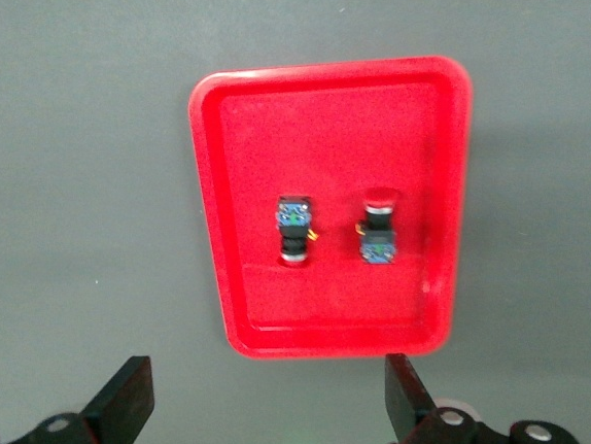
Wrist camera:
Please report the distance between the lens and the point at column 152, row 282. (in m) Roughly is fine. 0.49 m from the camera.
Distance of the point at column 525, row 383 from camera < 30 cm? No
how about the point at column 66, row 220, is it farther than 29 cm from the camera Yes
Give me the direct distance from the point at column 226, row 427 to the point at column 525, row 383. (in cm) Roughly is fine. 42 cm or so.
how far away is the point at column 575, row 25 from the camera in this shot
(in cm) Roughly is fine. Approximately 37 cm.
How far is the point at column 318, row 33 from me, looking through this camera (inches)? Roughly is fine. Estimated at 15 in.
